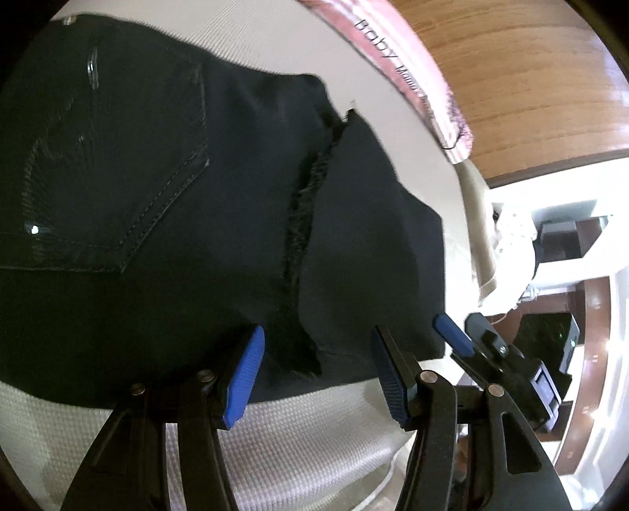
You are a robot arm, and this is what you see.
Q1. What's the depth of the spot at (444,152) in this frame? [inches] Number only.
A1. 20.9

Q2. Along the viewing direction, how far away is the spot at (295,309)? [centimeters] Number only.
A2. 14.3

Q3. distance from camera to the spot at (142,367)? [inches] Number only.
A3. 3.1

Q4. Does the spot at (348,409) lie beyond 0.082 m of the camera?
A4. yep

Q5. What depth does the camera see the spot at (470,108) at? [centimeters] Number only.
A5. 49.6

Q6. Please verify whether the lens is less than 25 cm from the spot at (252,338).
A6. yep

